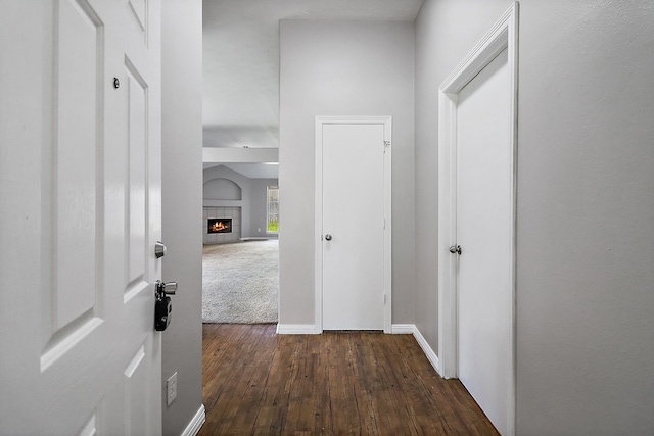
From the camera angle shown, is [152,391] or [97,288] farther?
[152,391]

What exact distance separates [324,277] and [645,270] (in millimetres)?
2350

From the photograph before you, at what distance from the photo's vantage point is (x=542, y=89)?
1197 millimetres

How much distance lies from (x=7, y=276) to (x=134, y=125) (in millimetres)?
509

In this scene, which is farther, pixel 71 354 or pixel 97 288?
pixel 97 288

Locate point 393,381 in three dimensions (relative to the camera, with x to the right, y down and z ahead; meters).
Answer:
(0.43, 1.06, 2.10)

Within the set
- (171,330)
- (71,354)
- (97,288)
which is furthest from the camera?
(171,330)

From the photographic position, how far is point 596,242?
956mm

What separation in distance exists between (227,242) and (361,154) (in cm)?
942

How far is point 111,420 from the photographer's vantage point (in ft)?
2.08

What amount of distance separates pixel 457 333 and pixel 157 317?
6.19 ft

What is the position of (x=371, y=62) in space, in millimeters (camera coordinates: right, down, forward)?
(407, -1424, 2959)

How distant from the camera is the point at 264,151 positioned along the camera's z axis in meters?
7.86

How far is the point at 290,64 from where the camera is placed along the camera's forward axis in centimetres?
295

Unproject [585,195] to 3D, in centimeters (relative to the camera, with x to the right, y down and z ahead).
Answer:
(80, -7, 100)

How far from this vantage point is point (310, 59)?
295 cm

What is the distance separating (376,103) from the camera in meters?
2.96

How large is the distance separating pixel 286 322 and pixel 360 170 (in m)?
1.55

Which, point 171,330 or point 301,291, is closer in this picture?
point 171,330

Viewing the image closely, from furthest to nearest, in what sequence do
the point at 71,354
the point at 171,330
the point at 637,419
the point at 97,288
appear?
the point at 171,330 → the point at 637,419 → the point at 97,288 → the point at 71,354

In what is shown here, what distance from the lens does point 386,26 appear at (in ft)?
9.68

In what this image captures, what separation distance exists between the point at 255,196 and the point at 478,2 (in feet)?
37.8

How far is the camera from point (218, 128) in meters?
6.98
